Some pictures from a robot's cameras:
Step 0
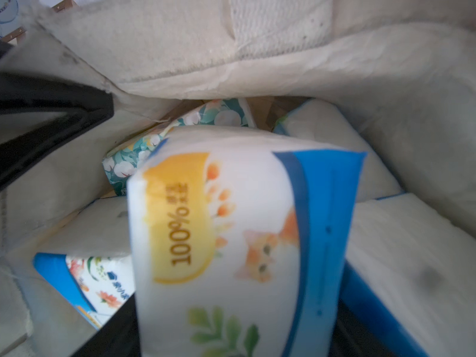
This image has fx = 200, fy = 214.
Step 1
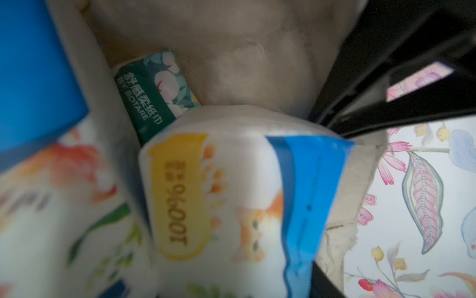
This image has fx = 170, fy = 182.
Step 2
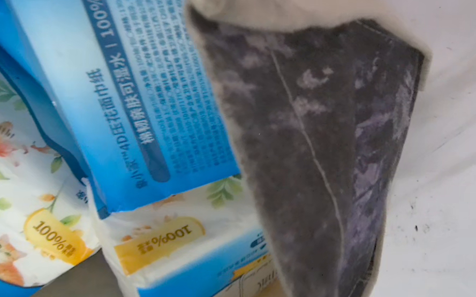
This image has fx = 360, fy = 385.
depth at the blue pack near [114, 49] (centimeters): 13.2
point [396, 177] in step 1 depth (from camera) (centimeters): 33.0
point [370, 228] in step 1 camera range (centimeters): 34.6
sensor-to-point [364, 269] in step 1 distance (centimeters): 34.5
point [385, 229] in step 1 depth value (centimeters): 33.4
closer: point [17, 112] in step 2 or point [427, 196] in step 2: point [17, 112] in step 2
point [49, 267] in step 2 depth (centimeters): 21.6
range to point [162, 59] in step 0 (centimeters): 8.6
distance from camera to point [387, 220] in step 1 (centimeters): 33.4
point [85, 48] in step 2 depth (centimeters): 13.0
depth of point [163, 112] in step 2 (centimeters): 14.7
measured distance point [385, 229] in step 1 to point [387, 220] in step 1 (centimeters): 1.8
